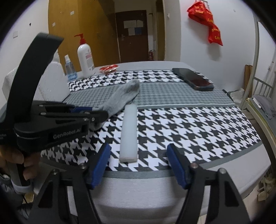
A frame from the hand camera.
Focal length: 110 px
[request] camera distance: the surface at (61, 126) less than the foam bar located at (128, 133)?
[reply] yes
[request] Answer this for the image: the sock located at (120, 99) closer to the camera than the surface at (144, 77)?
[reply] yes
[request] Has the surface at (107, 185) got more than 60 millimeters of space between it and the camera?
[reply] yes
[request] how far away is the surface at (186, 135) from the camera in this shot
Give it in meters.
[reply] 0.145 meters
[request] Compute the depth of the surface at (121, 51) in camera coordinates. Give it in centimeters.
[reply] 322.3 centimeters
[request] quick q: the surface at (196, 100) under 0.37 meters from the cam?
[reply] yes
